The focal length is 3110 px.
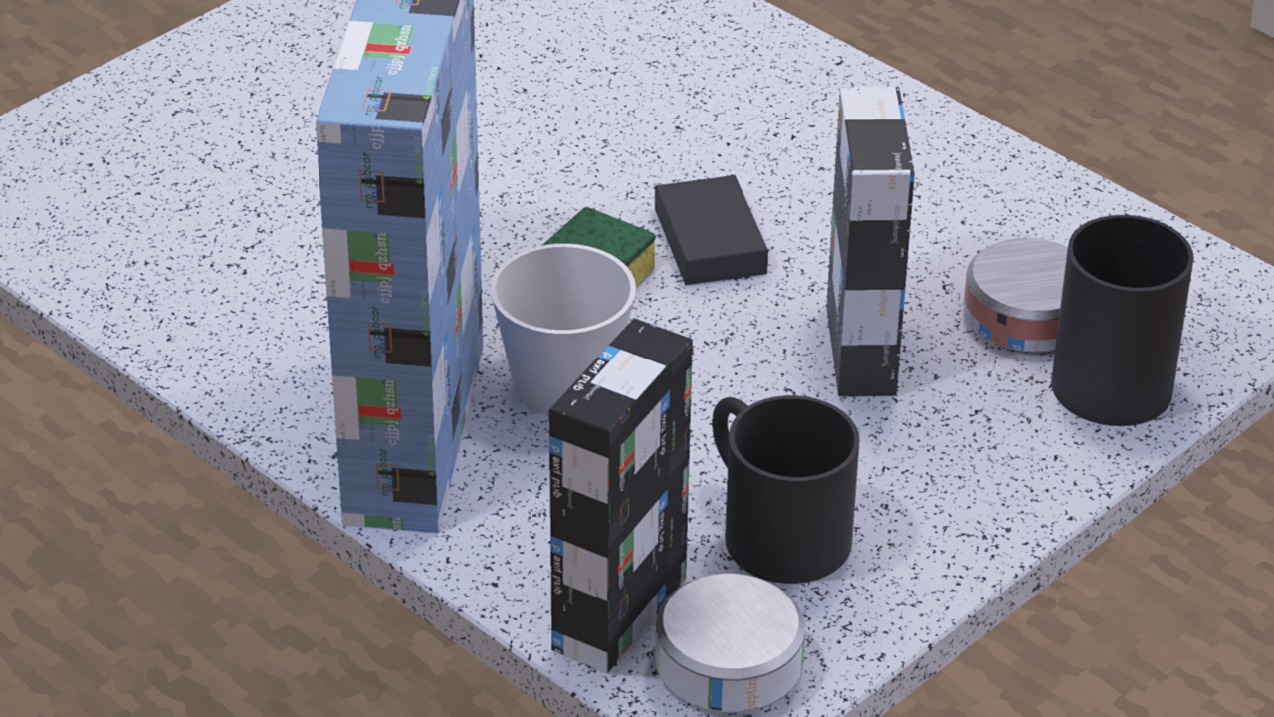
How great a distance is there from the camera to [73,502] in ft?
9.983

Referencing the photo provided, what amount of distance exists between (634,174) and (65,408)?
1166 mm

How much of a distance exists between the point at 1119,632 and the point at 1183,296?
1058 millimetres

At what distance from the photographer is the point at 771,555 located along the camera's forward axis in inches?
71.92

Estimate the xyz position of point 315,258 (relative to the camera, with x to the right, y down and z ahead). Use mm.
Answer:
(-215, -67, 2078)

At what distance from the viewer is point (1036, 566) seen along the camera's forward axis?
185.6 centimetres

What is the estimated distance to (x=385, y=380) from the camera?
179.7 cm

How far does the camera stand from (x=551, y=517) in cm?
172.6

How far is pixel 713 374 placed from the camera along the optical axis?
78.25 inches

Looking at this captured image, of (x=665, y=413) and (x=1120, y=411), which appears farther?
(x=1120, y=411)

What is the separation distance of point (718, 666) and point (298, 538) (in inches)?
52.16

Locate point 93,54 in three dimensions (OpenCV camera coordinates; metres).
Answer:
(-0.638, -0.357, 3.649)

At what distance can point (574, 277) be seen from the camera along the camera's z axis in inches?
77.60

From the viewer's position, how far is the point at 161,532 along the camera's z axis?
9.878 feet

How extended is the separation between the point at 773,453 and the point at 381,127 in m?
0.341

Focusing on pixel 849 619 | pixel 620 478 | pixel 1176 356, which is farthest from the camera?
pixel 1176 356

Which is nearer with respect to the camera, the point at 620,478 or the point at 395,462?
the point at 620,478
